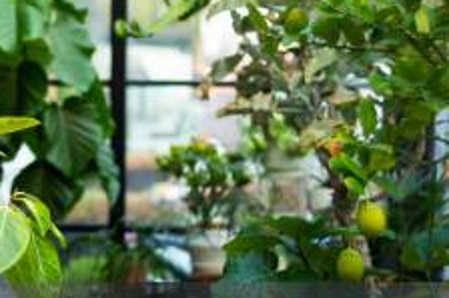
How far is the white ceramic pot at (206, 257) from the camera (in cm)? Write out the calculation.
Endpoints: (209, 229), (209, 280)
Actual span ≈ 22.3 cm
Apparent span = 280 − 229 = 51 px
Focal length ≈ 1190 px
Depth = focal length × actual span ÷ apparent span = 1190 × 22.3 ÷ 51 = 520.3 cm
